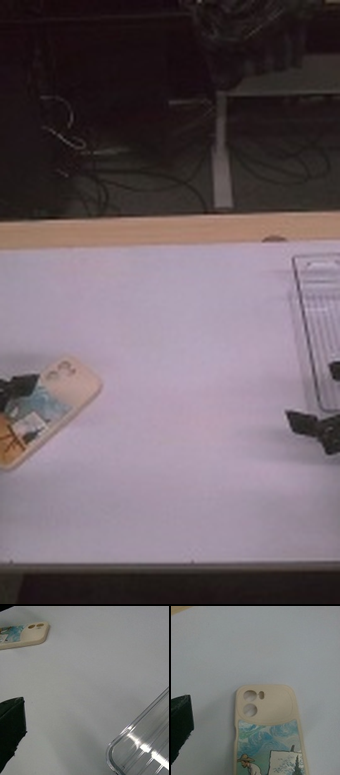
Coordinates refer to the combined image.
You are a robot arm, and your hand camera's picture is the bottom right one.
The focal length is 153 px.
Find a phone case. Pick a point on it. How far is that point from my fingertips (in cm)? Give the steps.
Where the fingertips would meet: pixel (267, 699), depth ~ 11.2 cm
Phone case: pixel (267, 729), depth ~ 19.0 cm
Forward = object depth - fingertip depth = 19.0 - 11.2 = 7.8 cm
Right of the fingertips ~ 0.8 cm
Down from the fingertips ~ 4.2 cm
Total distance = sqrt(forward**2 + right**2 + down**2) = sqrt(7.8**2 + 0.8**2 + 4.2**2) = 8.9 cm
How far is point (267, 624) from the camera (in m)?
0.303
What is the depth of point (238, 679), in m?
0.237
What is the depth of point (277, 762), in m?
0.173
